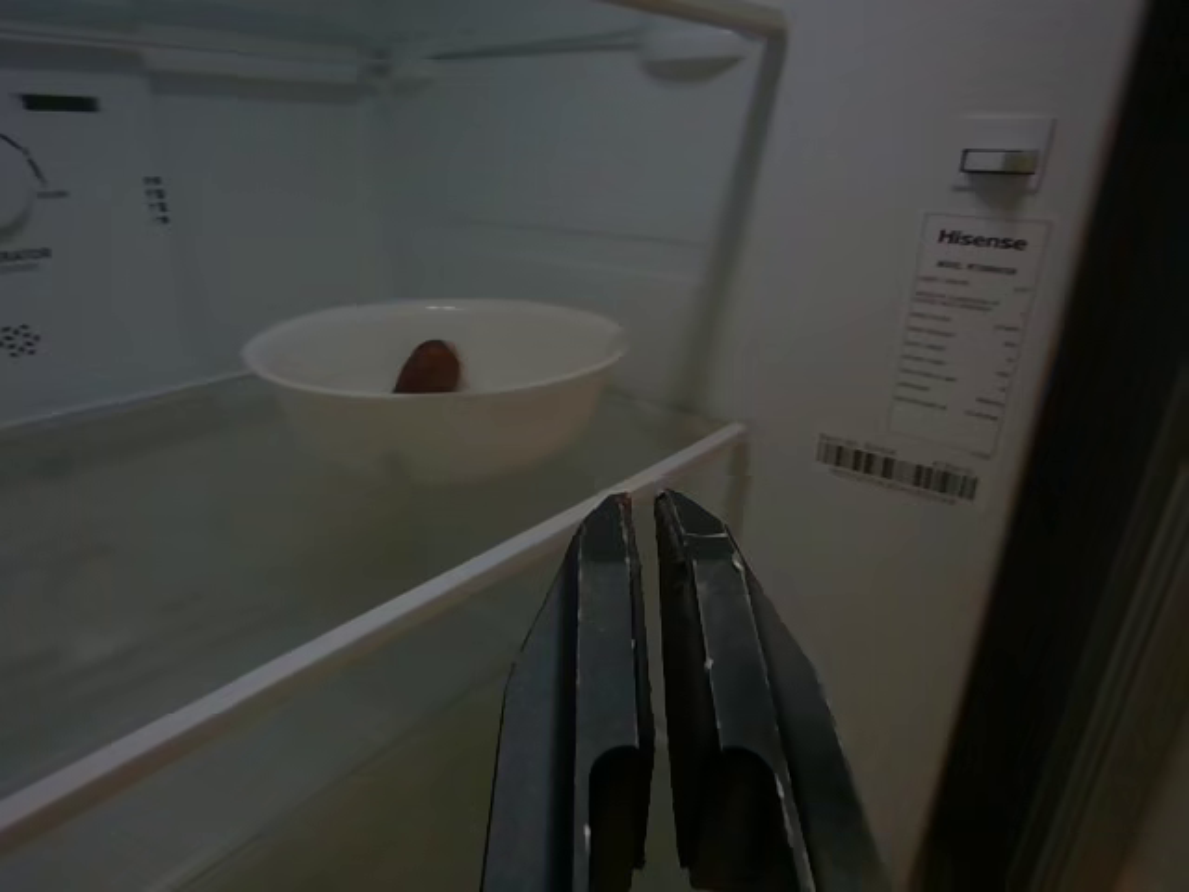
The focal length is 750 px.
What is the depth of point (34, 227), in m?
0.34
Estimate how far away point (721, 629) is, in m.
0.08
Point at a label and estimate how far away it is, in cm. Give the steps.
Location: (963, 329)
Edges: (941, 441), (988, 219)
Size in the image = sqrt((988 - 941)^2 + (441 - 219)^2) = 227 px
Actual size: about 8.8 cm
Depth = focal length * actual size / size in the image = 750 * 8.8 / 227 = 29.1 cm
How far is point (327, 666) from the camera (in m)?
0.20
